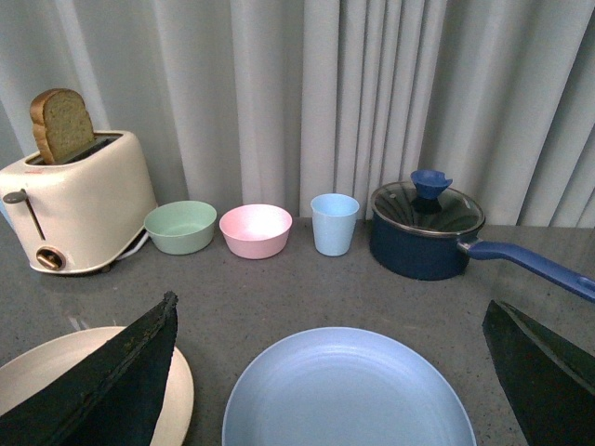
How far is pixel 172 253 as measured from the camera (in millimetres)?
588

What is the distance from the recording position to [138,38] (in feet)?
1.925

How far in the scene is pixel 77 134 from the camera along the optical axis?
1.871ft

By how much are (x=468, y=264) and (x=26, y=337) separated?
61.3 cm

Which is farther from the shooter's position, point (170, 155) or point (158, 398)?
point (170, 155)

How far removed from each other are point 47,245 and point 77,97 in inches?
9.21

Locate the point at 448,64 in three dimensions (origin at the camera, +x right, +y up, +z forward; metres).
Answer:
(0.234, 0.253, 0.569)

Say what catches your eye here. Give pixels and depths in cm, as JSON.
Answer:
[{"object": "light blue plate", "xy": [344, 391], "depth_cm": 37.9}]

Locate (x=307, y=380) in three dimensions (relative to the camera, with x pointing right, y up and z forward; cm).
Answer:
(1.0, -16.1, 38.8)

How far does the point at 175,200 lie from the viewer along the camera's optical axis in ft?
2.452

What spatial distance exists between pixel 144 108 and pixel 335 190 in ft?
1.208

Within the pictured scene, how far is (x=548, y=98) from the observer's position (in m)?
0.549

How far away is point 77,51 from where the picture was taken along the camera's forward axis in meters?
0.570

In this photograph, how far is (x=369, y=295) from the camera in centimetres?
51.3

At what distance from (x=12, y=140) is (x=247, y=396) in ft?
2.173

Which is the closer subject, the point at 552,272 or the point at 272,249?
the point at 552,272

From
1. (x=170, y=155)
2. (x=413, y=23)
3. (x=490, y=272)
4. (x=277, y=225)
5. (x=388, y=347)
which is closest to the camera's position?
(x=388, y=347)

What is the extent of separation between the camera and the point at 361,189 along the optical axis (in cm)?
65.7
